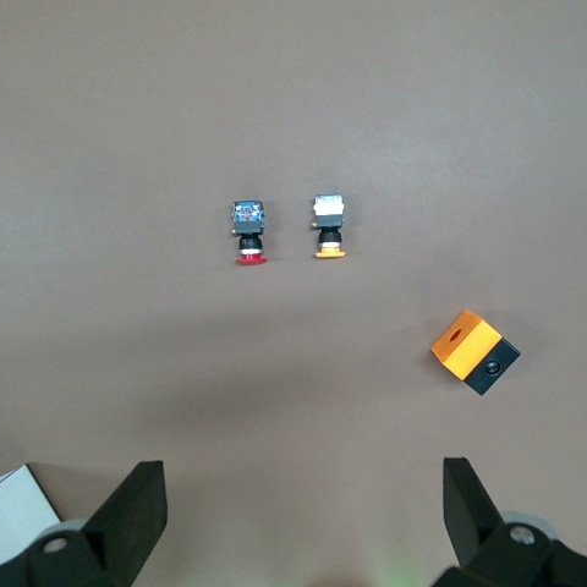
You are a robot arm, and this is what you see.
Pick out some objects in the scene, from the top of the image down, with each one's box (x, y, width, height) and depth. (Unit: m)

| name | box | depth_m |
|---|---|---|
| orange and black block | [312, 193, 34, 65] | 0.584 |
| orange and black block | [432, 311, 88, 84] | 0.562 |

